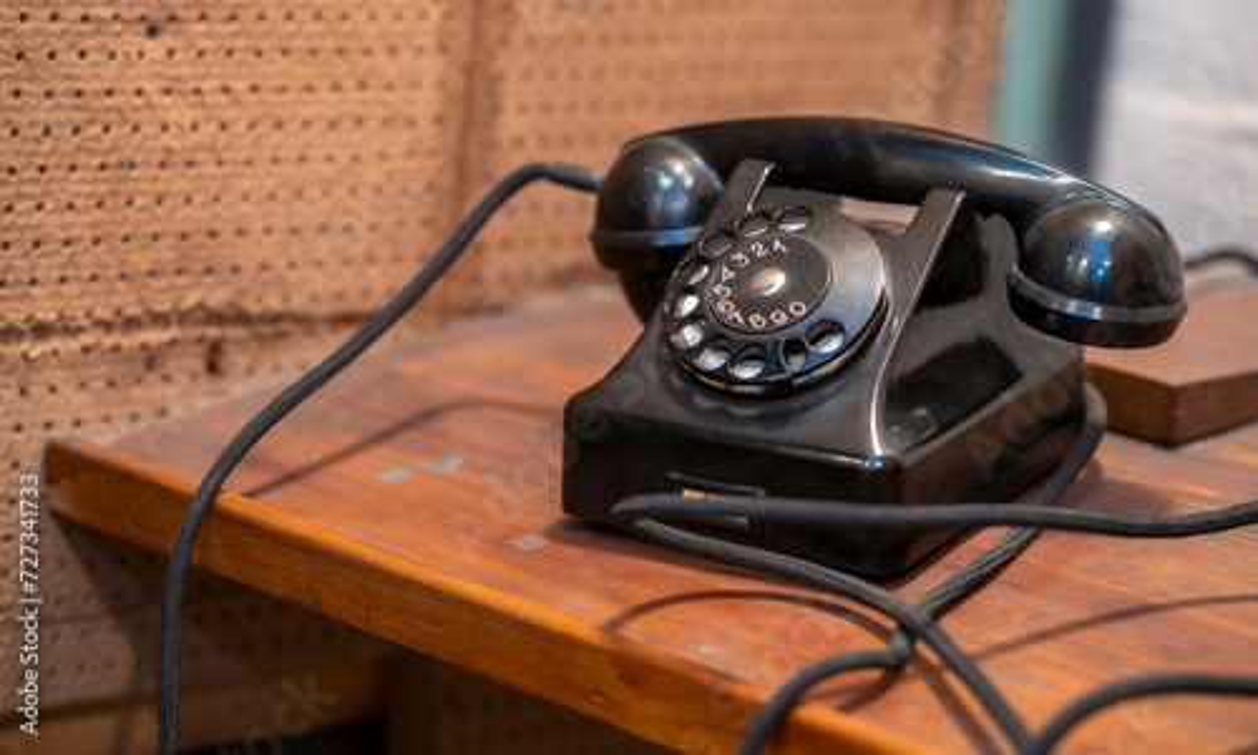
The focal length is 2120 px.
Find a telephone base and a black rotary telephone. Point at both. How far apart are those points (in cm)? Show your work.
Telephone base: pixel (821, 474), depth ≈ 78.6 cm
Black rotary telephone: pixel (851, 325), depth ≈ 81.5 cm
Offset across the image ≈ 5.8 cm
Depth offset = 81.5 - 78.6 = 2.9 cm
Straight-line distance = √(offset across the image² + depth offset²) = √(5.8² + 2.9²) = 6.5 cm
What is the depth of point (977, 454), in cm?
83.4
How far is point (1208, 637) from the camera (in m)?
0.772
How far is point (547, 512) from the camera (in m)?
0.869
